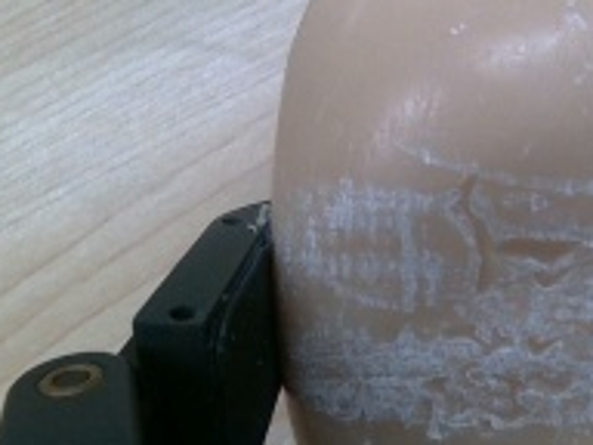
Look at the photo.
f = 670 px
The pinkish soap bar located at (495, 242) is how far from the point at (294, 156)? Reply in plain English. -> ~23 mm
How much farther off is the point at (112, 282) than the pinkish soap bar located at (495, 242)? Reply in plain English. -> 93 mm, approximately.
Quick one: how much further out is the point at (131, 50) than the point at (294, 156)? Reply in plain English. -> 78 mm farther.
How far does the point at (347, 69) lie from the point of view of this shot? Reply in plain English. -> That's 66 mm.
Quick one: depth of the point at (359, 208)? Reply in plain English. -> Close to 64 mm.
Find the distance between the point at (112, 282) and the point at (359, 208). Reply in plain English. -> Somewhere around 101 mm.
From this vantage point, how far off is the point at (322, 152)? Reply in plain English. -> The point at (322, 152) sits about 67 mm away.
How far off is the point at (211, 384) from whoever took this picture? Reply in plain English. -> The point at (211, 384) sits about 67 mm away.
